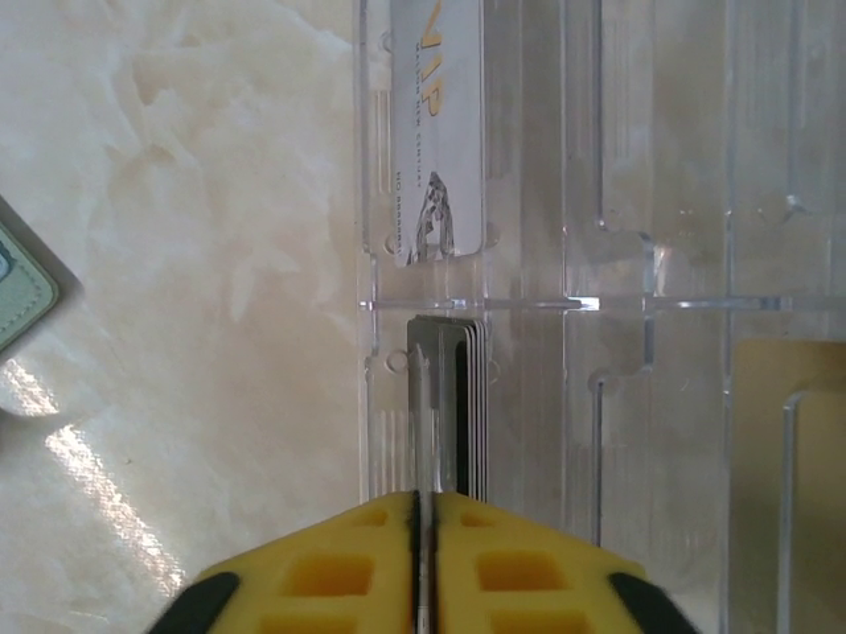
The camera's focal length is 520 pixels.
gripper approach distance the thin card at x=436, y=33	3 inches
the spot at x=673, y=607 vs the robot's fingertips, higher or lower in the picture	lower
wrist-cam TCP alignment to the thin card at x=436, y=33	0 inches to the right, 3 inches up
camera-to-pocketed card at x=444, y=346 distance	5 inches
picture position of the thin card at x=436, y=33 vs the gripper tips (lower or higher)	higher
